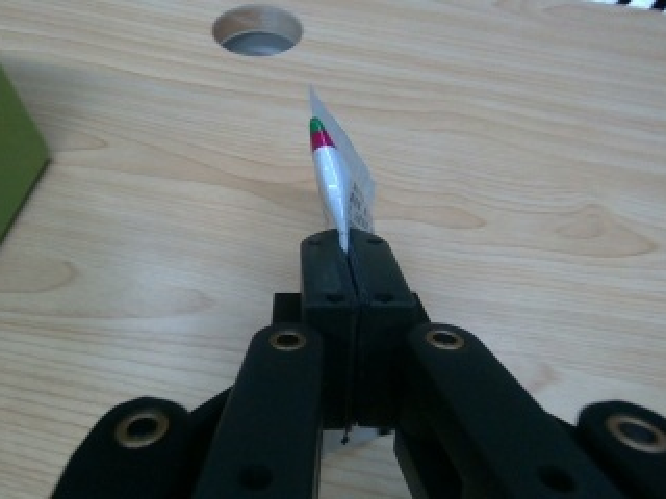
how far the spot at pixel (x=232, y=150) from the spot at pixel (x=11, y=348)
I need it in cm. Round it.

11 centimeters

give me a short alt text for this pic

Black gripper holding a small white packet over a wooden table

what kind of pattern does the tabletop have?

It has a light wood-grain pattern.

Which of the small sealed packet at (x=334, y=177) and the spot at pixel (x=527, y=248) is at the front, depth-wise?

the small sealed packet at (x=334, y=177)

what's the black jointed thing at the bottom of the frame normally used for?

gripping and picking up objects

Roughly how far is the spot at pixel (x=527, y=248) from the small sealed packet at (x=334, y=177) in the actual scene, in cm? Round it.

10 centimeters

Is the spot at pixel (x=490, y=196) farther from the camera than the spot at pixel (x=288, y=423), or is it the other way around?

the spot at pixel (x=490, y=196)

